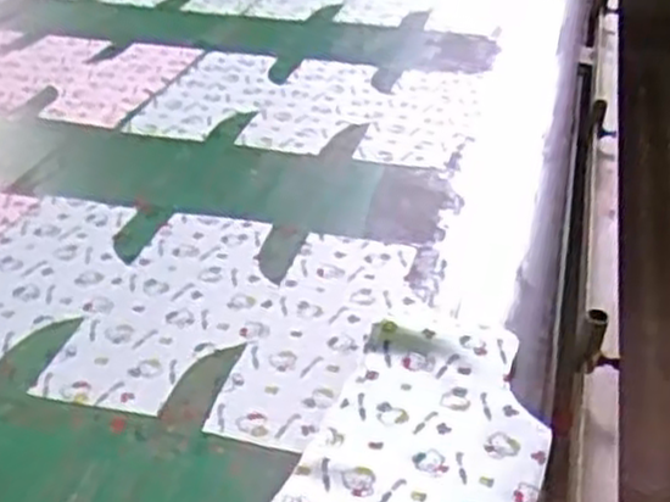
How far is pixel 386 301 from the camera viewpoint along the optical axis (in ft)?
3.116

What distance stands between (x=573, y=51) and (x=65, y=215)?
0.962 meters

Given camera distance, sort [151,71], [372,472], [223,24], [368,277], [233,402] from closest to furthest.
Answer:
[372,472], [233,402], [368,277], [151,71], [223,24]

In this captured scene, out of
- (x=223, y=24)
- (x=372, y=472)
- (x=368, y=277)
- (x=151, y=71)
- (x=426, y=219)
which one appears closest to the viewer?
(x=372, y=472)

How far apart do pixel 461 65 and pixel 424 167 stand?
17.72 inches

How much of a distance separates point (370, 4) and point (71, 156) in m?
0.842

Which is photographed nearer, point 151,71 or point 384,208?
point 384,208

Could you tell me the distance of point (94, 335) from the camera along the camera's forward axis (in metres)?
0.897

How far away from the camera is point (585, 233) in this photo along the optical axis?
1058mm

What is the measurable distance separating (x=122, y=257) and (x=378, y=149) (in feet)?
1.328

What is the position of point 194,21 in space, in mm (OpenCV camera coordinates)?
(-293, -478, 1954)

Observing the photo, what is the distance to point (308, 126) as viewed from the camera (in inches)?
53.15

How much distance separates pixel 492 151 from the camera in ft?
4.178

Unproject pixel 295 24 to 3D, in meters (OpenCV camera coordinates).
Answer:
(-0.079, -0.454, 1.885)

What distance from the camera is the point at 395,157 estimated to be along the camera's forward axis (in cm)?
125.1

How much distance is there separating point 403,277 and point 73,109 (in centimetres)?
71.1

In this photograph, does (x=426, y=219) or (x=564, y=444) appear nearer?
(x=564, y=444)

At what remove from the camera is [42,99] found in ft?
4.911

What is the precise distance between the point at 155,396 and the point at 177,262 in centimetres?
22.5

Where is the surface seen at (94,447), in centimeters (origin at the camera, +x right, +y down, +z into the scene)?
(-19.7, 16.1, 77.0)

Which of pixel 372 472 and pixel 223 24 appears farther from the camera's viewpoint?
pixel 223 24

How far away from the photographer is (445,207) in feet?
3.683

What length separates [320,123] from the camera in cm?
135.5
